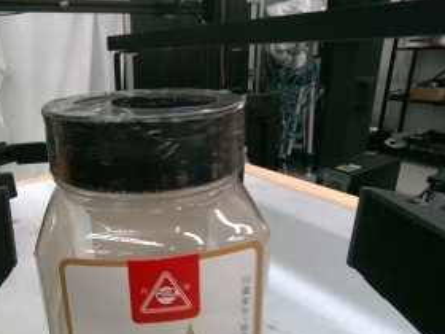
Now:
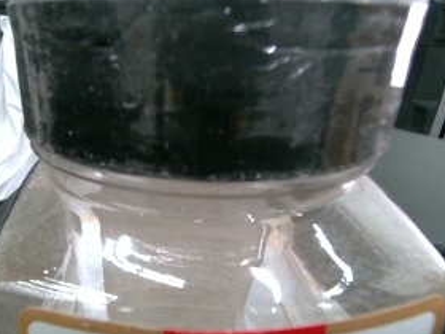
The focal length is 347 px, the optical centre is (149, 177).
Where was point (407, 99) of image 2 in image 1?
[349, 78]
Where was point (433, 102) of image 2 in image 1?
[371, 77]
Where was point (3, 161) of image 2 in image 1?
out of view
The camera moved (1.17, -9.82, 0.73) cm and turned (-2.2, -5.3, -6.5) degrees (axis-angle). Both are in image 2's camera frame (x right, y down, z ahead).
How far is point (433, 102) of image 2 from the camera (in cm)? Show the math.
In image 1: (371, 77)
Lens distortion: small
With the camera's turn undone = (371, 77) rotated by (2.2, 5.3, 6.5) degrees = (434, 85)
Shift in y = 85 - 102 = -17 px
Pixels from centre = 85 - 177 = -92 px
Depth = (focal length × move down - pixels from centre × move ahead) / shift = (347 × (-9.82) - (-92) × 0.73) / (-17) = (-3407.54 - (-67.16)) / (-17) = -3340.38 / (-17) = 196.5 cm
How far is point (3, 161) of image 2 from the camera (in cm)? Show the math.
In image 1: out of view, so can't triangulate
Depth by eye ≈ 164.4 cm
